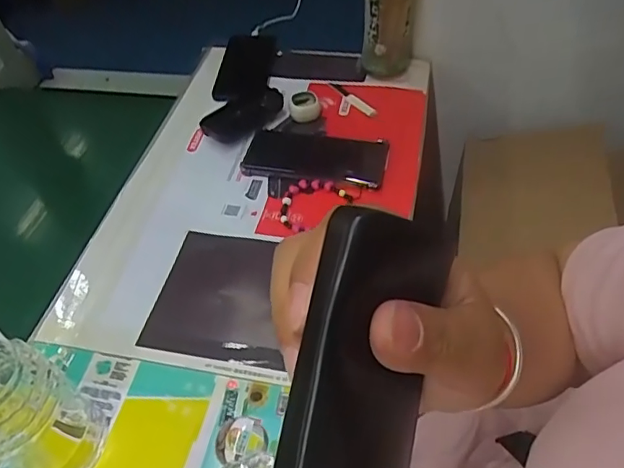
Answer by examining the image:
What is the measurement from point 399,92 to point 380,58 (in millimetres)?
52

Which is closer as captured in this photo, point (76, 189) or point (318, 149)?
point (318, 149)

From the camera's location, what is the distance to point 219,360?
18.34 inches

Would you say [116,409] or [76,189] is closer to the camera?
[116,409]

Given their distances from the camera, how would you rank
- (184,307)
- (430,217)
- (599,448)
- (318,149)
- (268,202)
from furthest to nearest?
(430,217) → (318,149) → (268,202) → (184,307) → (599,448)

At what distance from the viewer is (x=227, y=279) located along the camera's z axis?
53.2 centimetres

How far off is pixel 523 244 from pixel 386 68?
18.94 inches

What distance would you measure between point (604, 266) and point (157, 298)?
384mm

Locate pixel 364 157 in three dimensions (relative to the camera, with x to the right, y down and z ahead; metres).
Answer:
(0.064, -0.094, 0.649)

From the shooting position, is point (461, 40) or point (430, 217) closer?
point (461, 40)

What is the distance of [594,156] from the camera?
906 millimetres

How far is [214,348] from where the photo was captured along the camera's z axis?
1.567 ft

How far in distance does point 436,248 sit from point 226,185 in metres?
0.47

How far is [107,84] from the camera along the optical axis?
89.1 cm

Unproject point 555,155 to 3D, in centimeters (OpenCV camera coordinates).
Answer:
(40.6, -13.1, 88.3)

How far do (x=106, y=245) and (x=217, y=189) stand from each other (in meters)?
0.14

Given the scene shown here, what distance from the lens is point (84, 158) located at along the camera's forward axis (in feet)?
3.30

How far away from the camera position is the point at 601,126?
2.874 feet

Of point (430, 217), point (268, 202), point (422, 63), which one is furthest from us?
point (430, 217)

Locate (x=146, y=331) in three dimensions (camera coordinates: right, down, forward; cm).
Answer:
(-15.5, 9.1, 49.5)

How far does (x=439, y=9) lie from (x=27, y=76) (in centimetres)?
68.1

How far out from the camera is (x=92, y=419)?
43.8cm

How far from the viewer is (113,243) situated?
55.6 centimetres
